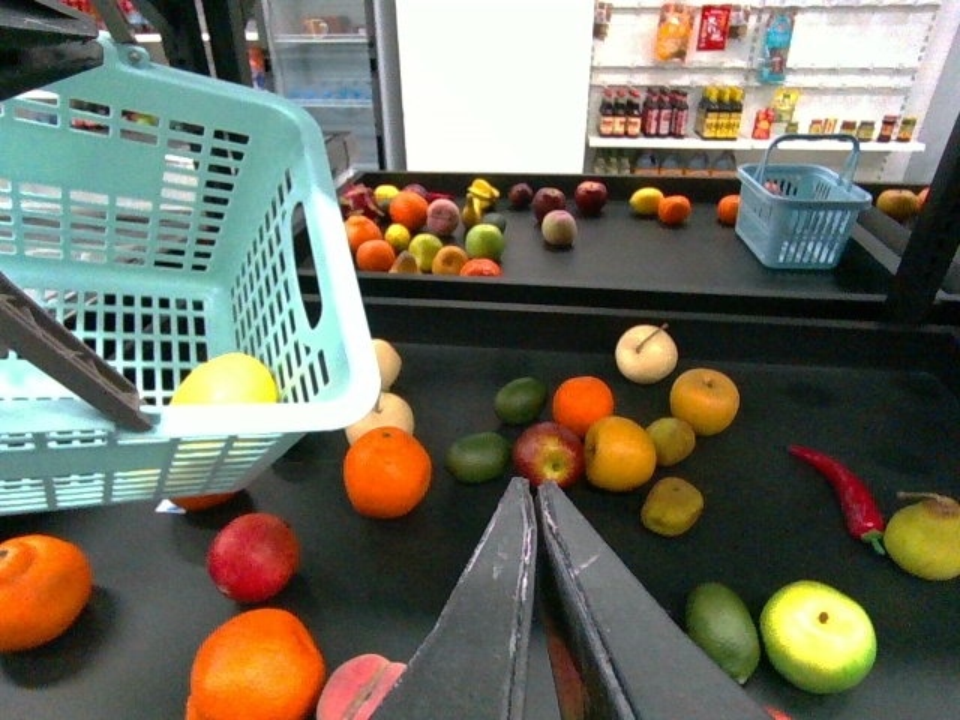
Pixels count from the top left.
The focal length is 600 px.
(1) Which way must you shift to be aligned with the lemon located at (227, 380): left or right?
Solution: left
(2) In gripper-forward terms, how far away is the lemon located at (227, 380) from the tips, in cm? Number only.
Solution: 27.3
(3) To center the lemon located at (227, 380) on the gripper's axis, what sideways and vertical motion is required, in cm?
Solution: left: 18.2, then down: 14.2
